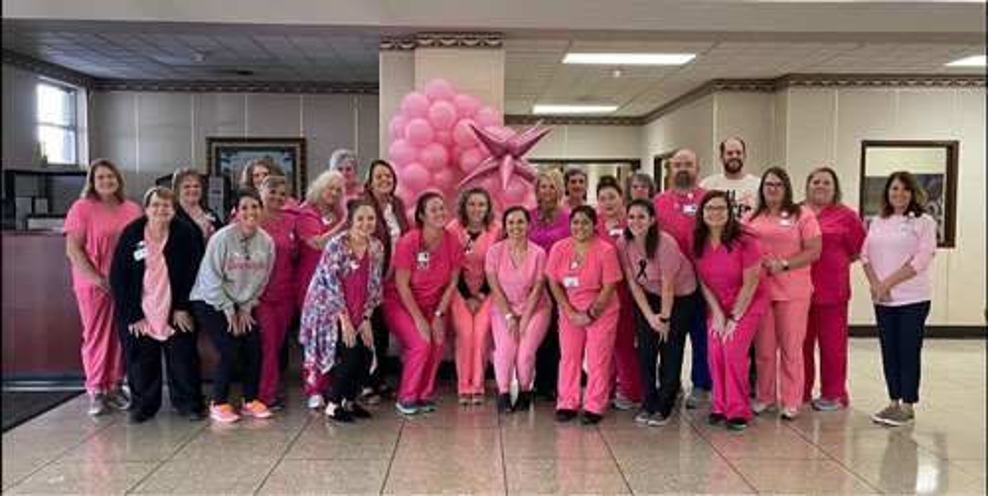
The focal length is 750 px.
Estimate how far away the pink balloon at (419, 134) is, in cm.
531.6
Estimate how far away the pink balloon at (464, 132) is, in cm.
535.5
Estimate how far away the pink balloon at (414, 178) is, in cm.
529.7
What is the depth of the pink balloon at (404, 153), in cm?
536.3
